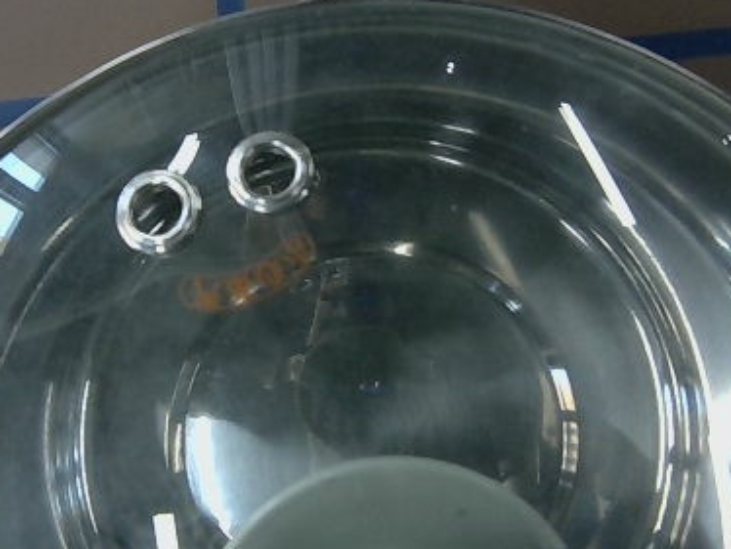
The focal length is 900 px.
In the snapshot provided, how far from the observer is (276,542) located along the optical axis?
0.15m

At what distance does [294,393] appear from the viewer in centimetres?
28.2

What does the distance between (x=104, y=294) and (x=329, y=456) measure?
0.288ft

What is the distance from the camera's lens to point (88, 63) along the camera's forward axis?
331 millimetres

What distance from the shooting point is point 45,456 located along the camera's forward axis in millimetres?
247

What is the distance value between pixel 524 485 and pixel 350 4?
0.16 m

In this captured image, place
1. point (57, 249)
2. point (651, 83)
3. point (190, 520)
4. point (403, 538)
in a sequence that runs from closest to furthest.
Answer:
1. point (403, 538)
2. point (651, 83)
3. point (57, 249)
4. point (190, 520)

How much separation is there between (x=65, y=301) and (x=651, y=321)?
162 mm

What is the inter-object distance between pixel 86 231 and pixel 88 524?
0.289 ft

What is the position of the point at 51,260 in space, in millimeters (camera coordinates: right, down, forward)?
(-79, -3, 225)

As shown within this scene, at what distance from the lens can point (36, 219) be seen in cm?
21.2

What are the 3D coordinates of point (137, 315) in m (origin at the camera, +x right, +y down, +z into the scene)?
(-0.066, 0.012, 0.258)

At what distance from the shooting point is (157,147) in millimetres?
216

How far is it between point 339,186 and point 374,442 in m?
0.08

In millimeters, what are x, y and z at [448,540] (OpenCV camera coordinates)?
(14, 45, 154)

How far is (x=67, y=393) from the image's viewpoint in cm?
25.2

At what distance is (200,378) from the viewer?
275 millimetres

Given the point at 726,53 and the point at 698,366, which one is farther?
the point at 726,53

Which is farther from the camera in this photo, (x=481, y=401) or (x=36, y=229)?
(x=481, y=401)

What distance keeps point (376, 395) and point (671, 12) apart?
0.18 m

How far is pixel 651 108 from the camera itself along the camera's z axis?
0.659ft

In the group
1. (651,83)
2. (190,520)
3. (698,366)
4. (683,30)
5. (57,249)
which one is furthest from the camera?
(683,30)

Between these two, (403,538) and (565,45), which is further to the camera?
(565,45)
